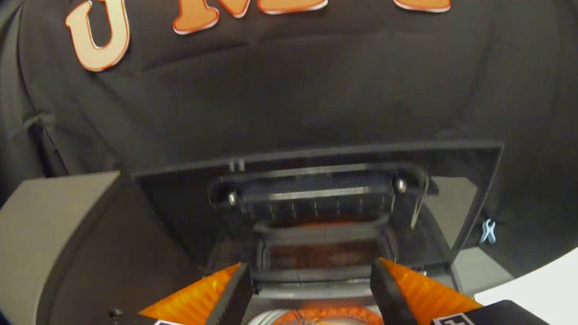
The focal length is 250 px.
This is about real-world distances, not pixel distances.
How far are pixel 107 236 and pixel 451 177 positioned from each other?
36.9 centimetres

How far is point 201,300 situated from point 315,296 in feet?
0.929

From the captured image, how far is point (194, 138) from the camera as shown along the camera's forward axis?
674 millimetres

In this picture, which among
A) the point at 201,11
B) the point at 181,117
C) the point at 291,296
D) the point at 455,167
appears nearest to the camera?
the point at 455,167

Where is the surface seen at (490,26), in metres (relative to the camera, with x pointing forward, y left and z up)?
(0.396, -0.537, 0.433)

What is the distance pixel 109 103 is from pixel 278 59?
56.3 cm

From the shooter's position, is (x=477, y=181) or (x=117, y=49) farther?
(x=117, y=49)

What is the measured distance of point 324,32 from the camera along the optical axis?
482 mm

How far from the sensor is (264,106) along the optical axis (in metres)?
0.605

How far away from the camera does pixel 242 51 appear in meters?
0.521

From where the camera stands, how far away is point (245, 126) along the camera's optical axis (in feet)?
2.104

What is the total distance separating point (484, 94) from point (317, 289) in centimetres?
71.5

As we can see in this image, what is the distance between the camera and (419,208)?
23.2 centimetres

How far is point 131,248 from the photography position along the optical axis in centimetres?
23.9

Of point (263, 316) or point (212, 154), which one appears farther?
point (212, 154)

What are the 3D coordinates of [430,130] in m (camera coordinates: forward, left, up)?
(0.612, -0.392, 0.103)

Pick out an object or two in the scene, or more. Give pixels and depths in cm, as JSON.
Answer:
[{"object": "black cloth wall", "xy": [309, 89], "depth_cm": 57.1}]

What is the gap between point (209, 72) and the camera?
0.555 meters
